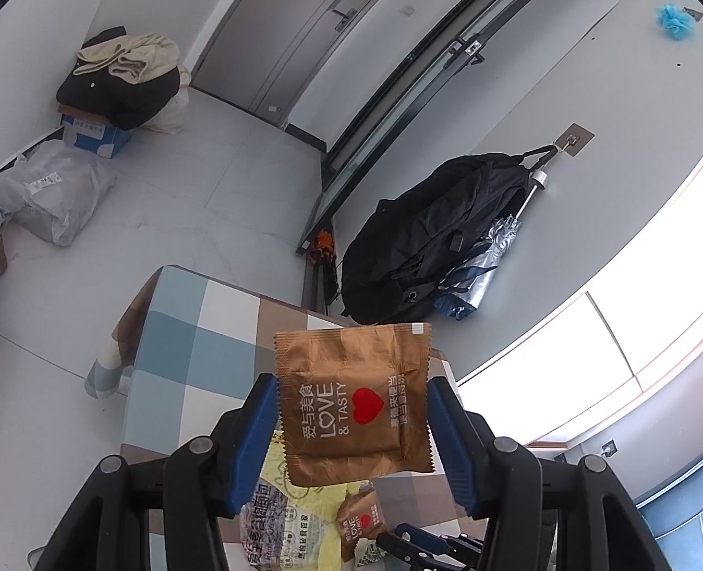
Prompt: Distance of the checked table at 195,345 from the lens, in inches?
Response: The camera is 10.5 inches from the checked table at 195,345.

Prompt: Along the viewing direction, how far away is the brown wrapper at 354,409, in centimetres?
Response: About 11.1 centimetres from the camera.

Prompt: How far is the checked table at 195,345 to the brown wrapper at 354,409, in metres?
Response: ~0.212 metres

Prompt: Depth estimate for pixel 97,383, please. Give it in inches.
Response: Around 14.8 inches.

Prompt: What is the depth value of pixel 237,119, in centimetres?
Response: Depth: 187.6 centimetres.

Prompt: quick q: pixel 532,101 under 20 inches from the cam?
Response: Nope.

